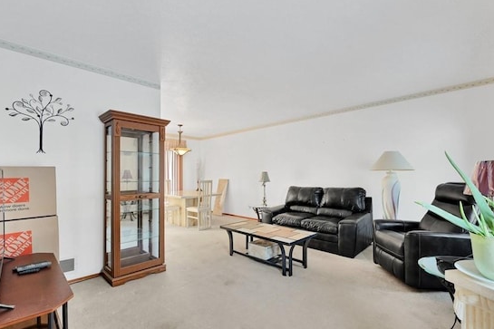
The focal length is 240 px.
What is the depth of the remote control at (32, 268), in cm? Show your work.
Opposite edges: (13, 270), (51, 264)
True size across the view ~ 25.1 cm
Size in pixels = sqrt((51 - 13)**2 + (270 - 264)**2) = 38 px
Distance = focal length * true size / size in pixels = 240 * 25.1 / 38 = 158.5 cm
